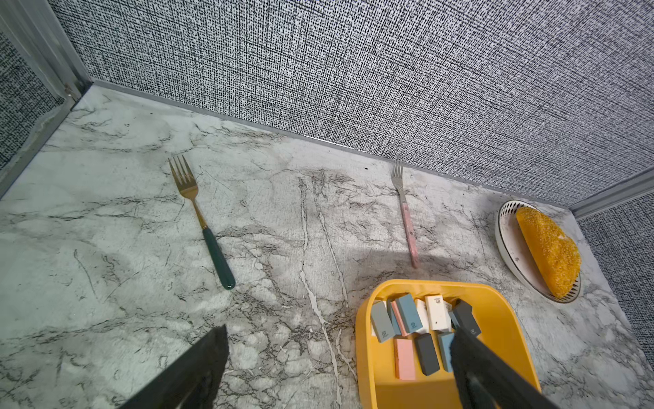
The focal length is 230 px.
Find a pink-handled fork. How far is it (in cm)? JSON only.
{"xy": [396, 176], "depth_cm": 46.2}
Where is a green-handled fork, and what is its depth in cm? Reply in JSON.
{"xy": [185, 179], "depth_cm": 32.3}
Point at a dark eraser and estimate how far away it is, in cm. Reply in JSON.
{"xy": [427, 358], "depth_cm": 31.2}
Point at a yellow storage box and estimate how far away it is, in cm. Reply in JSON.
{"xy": [385, 392], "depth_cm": 28.8}
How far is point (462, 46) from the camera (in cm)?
34.4
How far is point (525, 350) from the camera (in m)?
0.314
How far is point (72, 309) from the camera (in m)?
0.232
